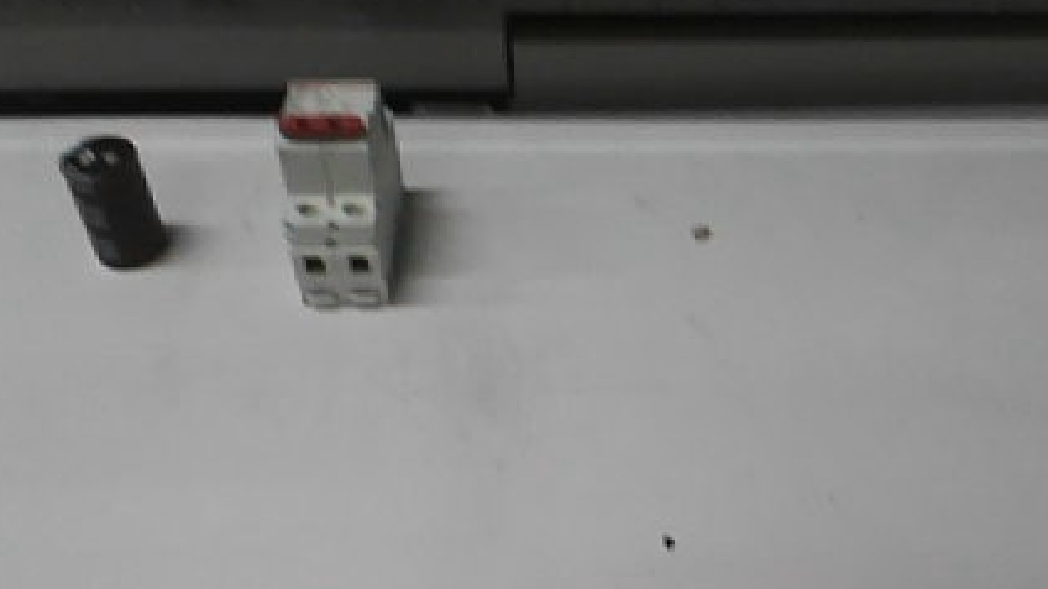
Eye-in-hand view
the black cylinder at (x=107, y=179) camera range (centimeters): 47.9
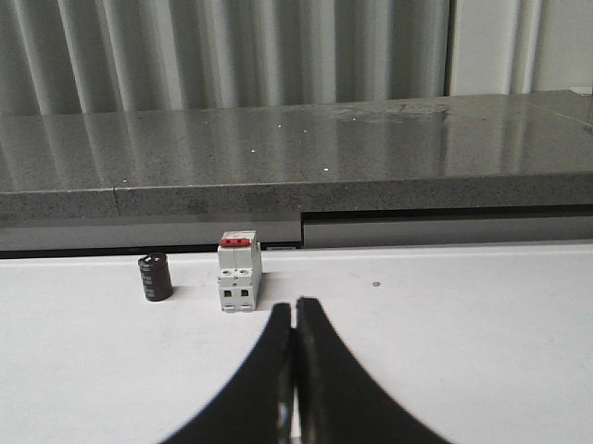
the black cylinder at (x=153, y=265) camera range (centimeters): 48.3
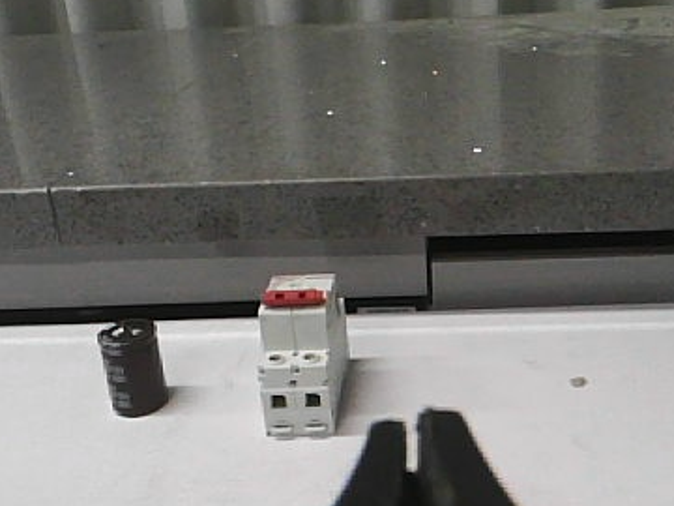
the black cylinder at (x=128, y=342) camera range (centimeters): 48.4
